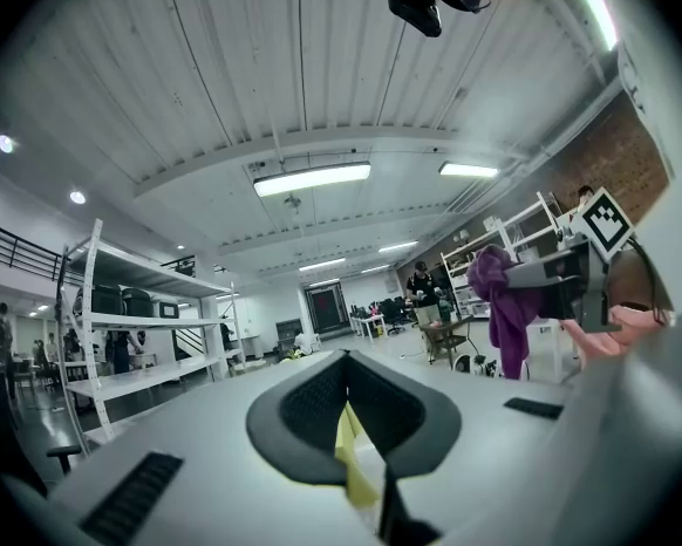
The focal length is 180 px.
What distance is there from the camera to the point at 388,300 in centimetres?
592.3

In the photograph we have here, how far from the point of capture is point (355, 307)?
5.629 m

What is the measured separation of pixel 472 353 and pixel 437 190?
3.024 m

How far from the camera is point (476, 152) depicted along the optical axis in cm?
203.0

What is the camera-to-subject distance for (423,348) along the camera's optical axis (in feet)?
11.348

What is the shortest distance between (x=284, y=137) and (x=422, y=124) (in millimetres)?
1526

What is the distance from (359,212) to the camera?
3268 mm

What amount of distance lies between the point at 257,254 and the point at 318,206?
2065 mm

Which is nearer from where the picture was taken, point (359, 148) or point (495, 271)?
point (495, 271)

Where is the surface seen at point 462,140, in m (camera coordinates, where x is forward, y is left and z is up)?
(1.632, -1.532, 1.659)

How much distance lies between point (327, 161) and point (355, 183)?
655 millimetres

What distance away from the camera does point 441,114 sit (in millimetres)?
1382

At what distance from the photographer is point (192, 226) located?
2.229m

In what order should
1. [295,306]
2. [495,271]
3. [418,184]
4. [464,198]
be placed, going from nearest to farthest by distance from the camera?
[495,271]
[418,184]
[464,198]
[295,306]

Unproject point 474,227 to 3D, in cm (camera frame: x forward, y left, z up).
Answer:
(394.8, -350.9, 116.3)

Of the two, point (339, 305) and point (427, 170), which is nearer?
point (427, 170)

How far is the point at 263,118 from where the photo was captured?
1.162 metres

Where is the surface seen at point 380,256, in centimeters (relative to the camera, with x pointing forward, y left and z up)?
(520.0, -117.4, 50.5)

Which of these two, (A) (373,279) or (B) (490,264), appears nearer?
(B) (490,264)

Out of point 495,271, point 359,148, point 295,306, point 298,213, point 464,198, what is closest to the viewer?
point 495,271

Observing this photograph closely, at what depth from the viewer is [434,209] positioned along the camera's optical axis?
3668mm

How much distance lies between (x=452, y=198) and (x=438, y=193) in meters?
0.630

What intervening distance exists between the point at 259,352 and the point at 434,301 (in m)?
5.187
